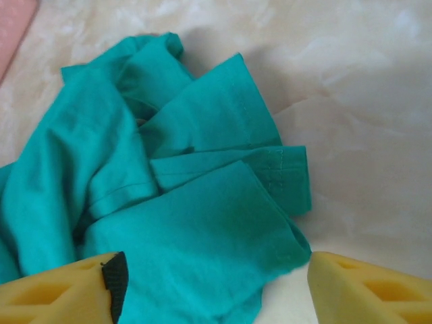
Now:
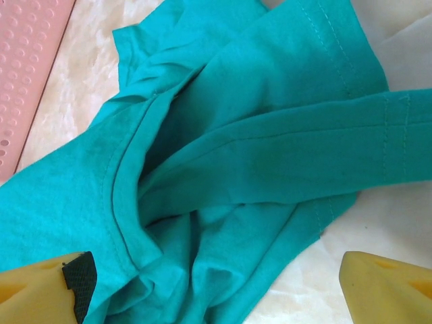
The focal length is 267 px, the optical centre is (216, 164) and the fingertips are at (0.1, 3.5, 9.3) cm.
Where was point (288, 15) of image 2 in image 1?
[207, 83]
